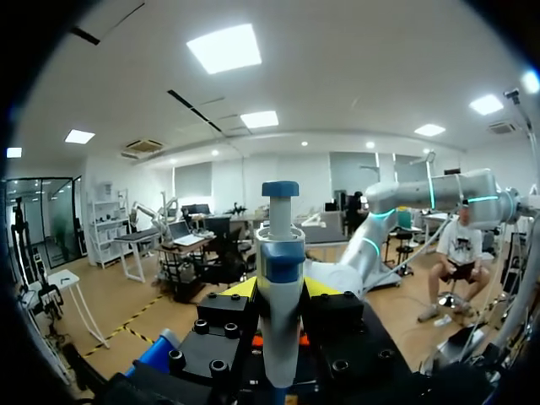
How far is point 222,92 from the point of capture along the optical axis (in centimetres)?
186.1

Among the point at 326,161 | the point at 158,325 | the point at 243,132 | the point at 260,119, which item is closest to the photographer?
the point at 158,325

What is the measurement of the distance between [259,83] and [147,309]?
10.193 ft

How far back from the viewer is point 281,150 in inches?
194.13

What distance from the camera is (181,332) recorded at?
4.190 feet

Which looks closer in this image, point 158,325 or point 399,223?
point 158,325

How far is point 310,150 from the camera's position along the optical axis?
16.270ft

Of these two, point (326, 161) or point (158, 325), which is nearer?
point (158, 325)

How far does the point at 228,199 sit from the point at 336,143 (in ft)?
11.371

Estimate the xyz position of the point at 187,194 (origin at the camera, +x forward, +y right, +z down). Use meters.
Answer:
(5.237, -2.933, -0.535)

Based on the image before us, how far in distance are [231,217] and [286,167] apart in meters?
2.151

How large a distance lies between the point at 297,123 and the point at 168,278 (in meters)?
3.606

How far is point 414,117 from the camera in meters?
2.290

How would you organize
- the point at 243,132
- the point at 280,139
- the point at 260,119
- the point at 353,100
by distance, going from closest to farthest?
the point at 353,100
the point at 260,119
the point at 243,132
the point at 280,139

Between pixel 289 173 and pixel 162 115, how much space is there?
12.406 feet

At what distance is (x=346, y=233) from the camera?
472.8cm

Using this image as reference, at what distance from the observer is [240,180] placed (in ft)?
17.020

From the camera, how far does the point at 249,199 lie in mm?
5240

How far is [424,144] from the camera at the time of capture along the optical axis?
340.4cm

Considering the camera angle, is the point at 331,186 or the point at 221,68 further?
the point at 331,186

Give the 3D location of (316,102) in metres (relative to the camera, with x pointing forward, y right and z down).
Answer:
(2.326, 0.578, -1.653)

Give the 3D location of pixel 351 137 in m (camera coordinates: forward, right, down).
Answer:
(3.700, 1.696, -1.710)

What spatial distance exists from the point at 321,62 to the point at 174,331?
10.311 ft
